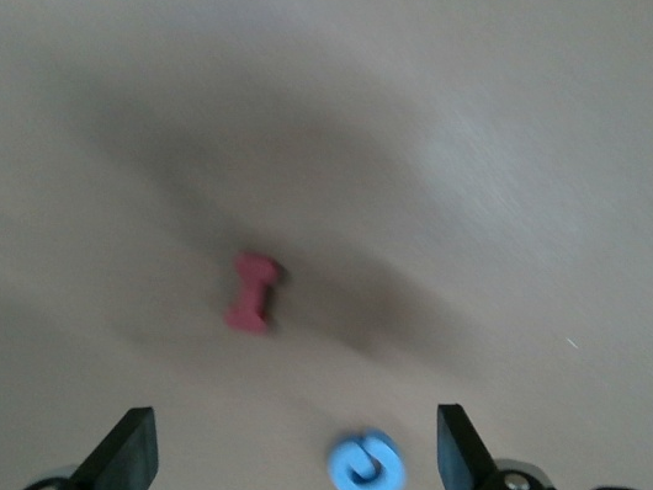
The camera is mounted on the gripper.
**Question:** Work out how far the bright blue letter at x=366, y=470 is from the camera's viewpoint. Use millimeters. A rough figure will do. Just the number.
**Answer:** 208

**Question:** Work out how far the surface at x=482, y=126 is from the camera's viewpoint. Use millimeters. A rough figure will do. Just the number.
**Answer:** 178

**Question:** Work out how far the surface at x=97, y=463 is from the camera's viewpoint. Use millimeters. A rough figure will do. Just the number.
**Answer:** 116

